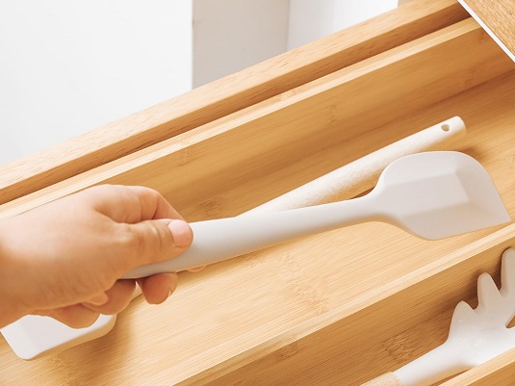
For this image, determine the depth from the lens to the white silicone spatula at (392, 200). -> 33.5 inches
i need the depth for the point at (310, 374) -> 34.1 inches
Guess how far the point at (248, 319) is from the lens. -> 34.3 inches
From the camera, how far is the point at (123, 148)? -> 34.9 inches
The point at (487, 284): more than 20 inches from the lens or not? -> yes
